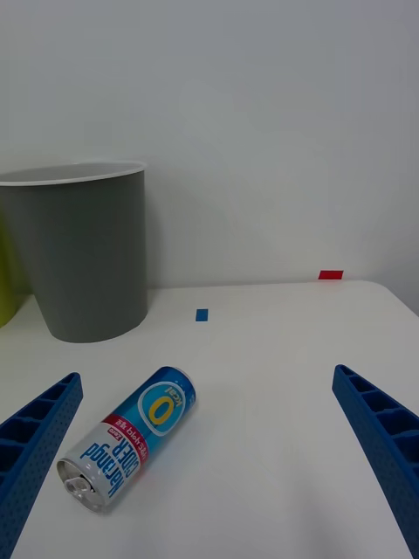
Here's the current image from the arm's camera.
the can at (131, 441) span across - 5.5 cm.
